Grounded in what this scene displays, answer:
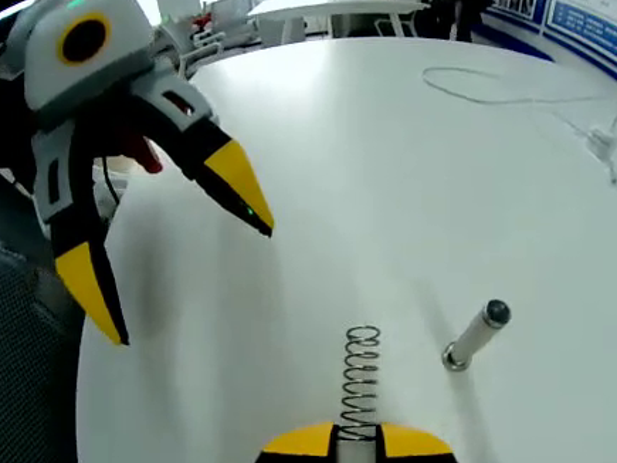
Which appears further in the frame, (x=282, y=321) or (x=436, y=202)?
(x=436, y=202)

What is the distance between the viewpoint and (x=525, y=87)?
383 mm

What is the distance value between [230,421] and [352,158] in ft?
0.715

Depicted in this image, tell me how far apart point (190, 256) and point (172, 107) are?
10.8cm

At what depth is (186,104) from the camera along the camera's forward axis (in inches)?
5.59

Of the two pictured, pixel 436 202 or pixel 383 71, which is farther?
pixel 383 71

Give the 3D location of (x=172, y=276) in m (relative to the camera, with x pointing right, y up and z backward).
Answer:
(-0.098, -0.028, -0.197)

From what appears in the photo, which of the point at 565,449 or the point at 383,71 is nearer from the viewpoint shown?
the point at 565,449

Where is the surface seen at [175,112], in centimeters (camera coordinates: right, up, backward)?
(-7.0, 6.3, -13.6)

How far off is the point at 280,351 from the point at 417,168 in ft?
0.594

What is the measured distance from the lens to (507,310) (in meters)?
0.090

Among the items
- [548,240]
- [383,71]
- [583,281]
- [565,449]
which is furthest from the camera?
[383,71]

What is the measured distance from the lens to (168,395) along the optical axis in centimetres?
14.1

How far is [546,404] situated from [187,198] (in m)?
0.305

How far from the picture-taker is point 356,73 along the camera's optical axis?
1.335 feet

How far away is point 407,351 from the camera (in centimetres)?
14.1

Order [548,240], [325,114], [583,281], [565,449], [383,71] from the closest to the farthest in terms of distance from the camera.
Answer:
1. [565,449]
2. [583,281]
3. [548,240]
4. [325,114]
5. [383,71]

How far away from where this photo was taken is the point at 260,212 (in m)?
0.135

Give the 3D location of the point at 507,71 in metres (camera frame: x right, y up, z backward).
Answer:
(0.365, 0.342, -0.436)

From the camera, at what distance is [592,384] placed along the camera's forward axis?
100 mm

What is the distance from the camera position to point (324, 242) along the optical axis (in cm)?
19.6

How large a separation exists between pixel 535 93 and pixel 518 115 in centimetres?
16.0

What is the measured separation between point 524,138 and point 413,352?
28.7 cm
